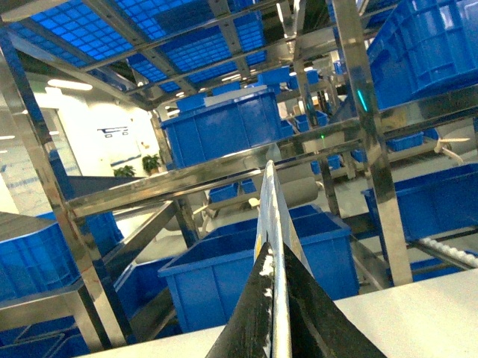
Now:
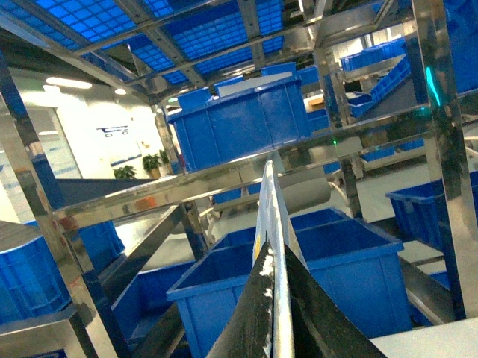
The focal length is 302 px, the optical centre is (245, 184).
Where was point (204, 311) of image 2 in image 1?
[189, 285]
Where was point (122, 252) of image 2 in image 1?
[121, 241]
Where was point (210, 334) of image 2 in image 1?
[194, 305]
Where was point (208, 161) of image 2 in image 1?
[196, 161]
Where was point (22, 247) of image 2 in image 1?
[39, 232]
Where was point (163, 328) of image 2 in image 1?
[156, 306]
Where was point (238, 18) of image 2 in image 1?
[222, 37]
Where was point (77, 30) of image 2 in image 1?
[83, 50]
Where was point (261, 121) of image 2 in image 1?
[240, 127]
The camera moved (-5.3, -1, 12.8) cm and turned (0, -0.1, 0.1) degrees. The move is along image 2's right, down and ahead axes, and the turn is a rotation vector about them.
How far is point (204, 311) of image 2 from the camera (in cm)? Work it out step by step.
Match in image 1: (189, 285)
Lens distortion: small
Corrected for the turn = (189, 285) rotated by (0, 0.1, -0.1) degrees = (190, 285)
Shift in y = 285 - 311 = -26 px
Pixels from centre = 285 - 184 = 101 px
Depth = (focal length * move down - pixels from centre * move ahead) / shift = (302 * (-1) - 101 * 12.8) / (-26) = (-302 - 1292.8) / (-26) = -1594.8 / (-26) = 61.3 cm
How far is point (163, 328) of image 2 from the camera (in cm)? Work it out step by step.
Match in image 1: (156, 306)
Lens distortion: small
Corrected for the turn = (156, 306) rotated by (0, 0.1, -0.1) degrees = (157, 306)
Shift in y = 306 - 328 = -22 px
Pixels from centre = 306 - 184 = 122 px
Depth = (focal length * move down - pixels from centre * move ahead) / shift = (302 * (-1) - 122 * 12.8) / (-22) = (-302 - 1561.6) / (-22) = -1863.6 / (-22) = 84.7 cm
